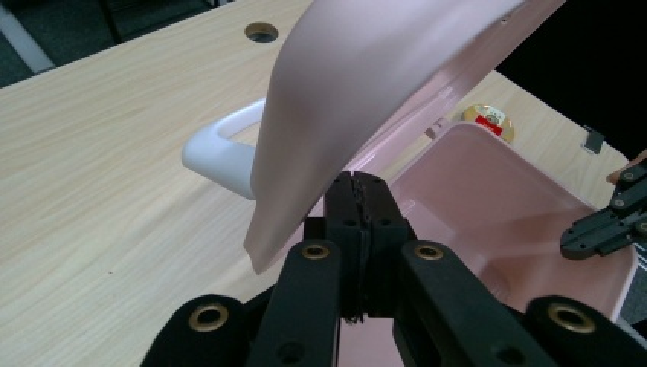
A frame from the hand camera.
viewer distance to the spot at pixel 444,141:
27.5 centimetres
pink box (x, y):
504,207
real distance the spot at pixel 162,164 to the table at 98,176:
6.1 centimetres
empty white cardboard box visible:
no
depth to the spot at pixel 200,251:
30.9 centimetres
